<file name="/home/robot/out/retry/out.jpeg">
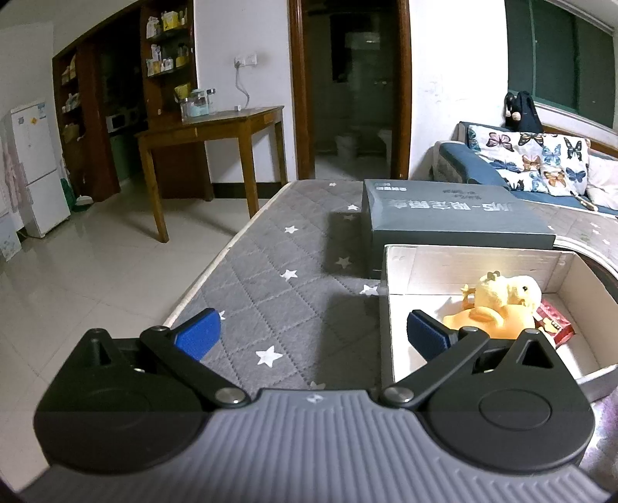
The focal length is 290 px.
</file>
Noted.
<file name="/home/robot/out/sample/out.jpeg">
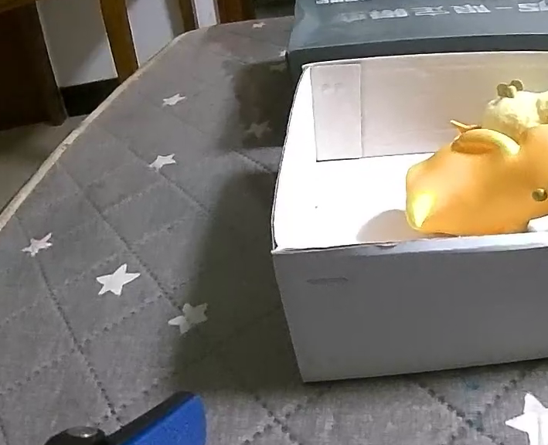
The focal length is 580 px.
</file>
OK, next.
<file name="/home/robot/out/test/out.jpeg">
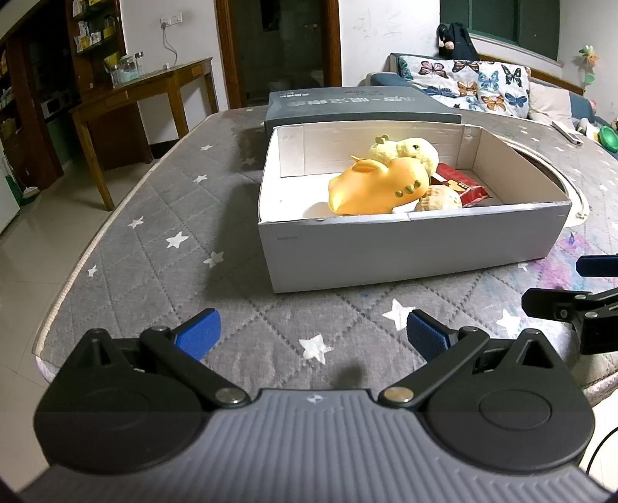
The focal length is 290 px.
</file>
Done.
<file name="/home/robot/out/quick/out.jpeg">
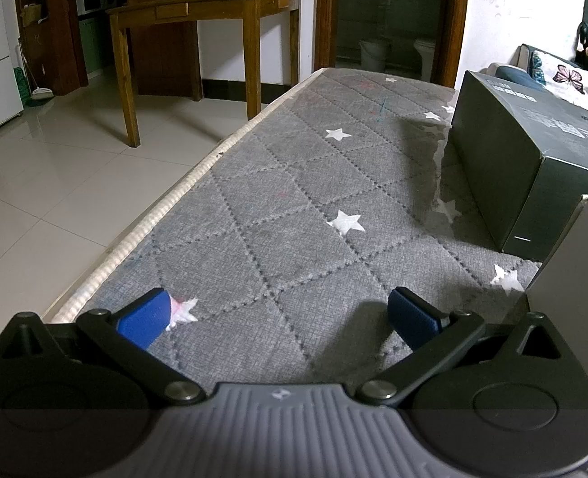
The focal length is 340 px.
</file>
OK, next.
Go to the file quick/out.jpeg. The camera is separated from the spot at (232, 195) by 8.7 inches.
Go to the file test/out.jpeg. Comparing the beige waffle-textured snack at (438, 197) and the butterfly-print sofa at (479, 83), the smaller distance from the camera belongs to the beige waffle-textured snack.
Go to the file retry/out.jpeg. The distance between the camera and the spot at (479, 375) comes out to 2.4 inches.
